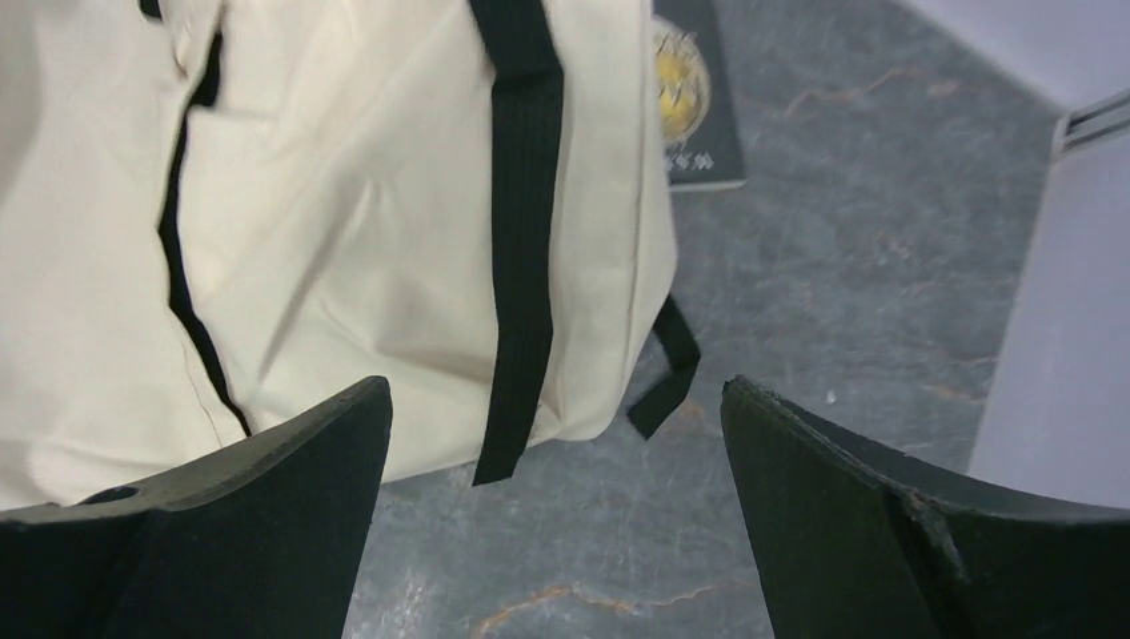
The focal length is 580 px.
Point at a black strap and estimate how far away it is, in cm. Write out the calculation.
Position in the image: (661, 400)
Endpoints: (649, 436), (683, 318)
Size in the image = sqrt((683 - 649)^2 + (436 - 318)^2) = 123 px
Physical size: about 9.4 cm
Depth = focal length * physical size / size in the image = 580 * 9.4 / 123 = 44.3 cm
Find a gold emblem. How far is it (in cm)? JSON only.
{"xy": [680, 65], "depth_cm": 44.8}
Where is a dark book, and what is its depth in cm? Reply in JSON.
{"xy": [696, 100], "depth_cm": 44.8}
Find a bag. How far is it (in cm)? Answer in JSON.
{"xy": [401, 167], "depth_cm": 20.8}
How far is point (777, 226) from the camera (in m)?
0.474
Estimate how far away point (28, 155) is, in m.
0.253
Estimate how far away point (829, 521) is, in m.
0.091
